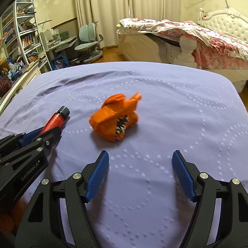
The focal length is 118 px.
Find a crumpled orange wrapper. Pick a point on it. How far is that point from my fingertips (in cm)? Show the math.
Where the fingertips would meet: at (142, 155), depth ≈ 12.9 cm
Crumpled orange wrapper: at (112, 118), depth ≈ 12.4 cm
Ahead = object depth - fingertip depth = 12.4 - 12.9 = -0.5 cm
Right of the fingertips ≈ -3.2 cm
Down from the fingertips ≈ -4.2 cm
Distance = √(ahead² + right² + down²) = √((-0.5)² + (-3.2)² + (-4.2)²) = 5.3 cm
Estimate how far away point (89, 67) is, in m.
0.283
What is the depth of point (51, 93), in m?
0.226
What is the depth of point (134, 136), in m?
0.140
